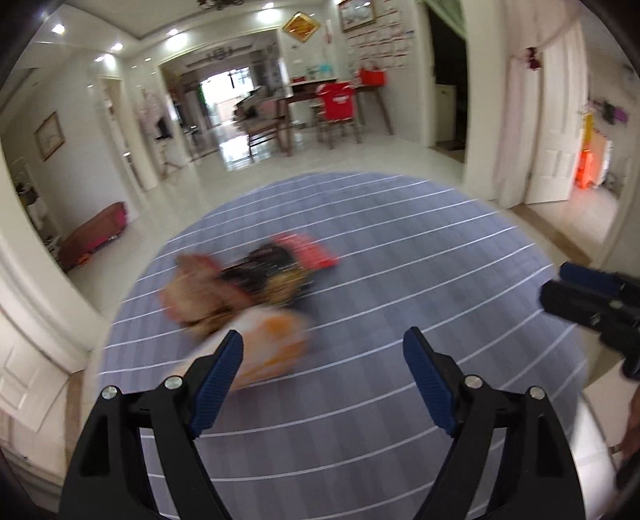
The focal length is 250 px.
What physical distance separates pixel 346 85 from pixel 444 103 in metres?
1.125

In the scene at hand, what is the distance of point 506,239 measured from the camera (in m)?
0.239

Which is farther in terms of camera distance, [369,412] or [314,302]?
[314,302]

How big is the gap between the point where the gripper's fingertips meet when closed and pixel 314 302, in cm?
9.3

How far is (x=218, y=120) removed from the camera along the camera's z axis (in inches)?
153.09

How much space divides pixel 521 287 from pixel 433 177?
195.5cm

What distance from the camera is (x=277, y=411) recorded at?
0.150 metres

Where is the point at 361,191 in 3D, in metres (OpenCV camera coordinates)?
(0.060, -0.113, 0.358)

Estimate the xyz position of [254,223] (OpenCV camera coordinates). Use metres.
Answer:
(-0.096, -0.062, 0.339)

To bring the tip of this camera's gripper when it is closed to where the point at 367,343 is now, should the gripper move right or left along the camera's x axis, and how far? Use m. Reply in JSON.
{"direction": "right", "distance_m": 0.036}

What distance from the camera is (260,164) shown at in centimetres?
258.1

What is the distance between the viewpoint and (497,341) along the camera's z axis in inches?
6.04

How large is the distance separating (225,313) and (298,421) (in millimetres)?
103

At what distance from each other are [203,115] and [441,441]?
5224 millimetres

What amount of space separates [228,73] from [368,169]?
3.786m

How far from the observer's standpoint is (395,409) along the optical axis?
0.458 feet

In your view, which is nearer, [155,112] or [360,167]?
[360,167]

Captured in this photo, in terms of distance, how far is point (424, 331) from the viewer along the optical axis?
0.181 metres

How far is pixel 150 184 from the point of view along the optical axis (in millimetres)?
2899

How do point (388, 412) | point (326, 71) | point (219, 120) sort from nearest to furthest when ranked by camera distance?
point (388, 412) < point (326, 71) < point (219, 120)

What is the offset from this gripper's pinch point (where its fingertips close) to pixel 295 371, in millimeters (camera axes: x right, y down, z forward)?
(-20, 45, 44)

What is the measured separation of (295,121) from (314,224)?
13.439ft

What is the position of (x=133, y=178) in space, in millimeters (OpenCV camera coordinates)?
(-2277, -1064, 2176)

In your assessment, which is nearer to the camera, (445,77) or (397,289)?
(397,289)

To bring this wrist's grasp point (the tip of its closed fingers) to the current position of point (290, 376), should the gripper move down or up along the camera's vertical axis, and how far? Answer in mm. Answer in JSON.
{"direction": "down", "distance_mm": 48}

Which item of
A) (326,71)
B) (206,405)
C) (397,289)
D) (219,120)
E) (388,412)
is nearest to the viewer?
(206,405)

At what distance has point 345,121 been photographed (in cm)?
248.0
